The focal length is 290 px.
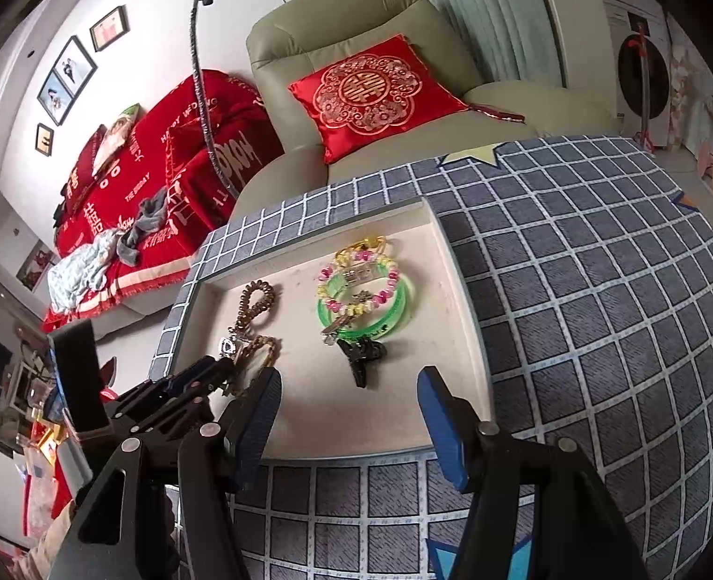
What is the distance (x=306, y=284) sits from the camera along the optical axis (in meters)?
0.289

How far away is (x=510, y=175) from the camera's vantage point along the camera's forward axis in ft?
0.916

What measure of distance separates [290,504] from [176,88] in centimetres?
170.3

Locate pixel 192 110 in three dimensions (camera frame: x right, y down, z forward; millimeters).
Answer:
(-793, -894, 1036)

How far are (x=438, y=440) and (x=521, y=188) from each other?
0.931 ft

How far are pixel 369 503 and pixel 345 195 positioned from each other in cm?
34.8

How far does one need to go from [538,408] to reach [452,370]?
67 mm

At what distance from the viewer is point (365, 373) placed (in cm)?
19.9

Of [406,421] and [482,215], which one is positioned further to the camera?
[482,215]

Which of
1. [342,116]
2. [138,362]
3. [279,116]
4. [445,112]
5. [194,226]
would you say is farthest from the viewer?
[138,362]

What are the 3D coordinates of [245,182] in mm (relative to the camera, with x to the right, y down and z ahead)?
(-410, -404, 960)

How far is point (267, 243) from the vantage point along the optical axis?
375 millimetres

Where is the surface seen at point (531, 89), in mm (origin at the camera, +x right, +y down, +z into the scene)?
(473, -543, 525)

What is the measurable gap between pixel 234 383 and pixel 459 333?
0.204 meters

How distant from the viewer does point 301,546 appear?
13.9 centimetres

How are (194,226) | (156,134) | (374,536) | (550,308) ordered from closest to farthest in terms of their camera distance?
(374,536)
(550,308)
(194,226)
(156,134)

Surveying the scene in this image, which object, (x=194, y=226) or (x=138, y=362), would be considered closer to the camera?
(x=194, y=226)

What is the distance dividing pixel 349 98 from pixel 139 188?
1405 mm

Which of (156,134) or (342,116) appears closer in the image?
(342,116)

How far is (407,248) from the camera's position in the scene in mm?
268

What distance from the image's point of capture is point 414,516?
0.442 feet

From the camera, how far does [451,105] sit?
618mm

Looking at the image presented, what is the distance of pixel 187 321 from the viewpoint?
295 millimetres
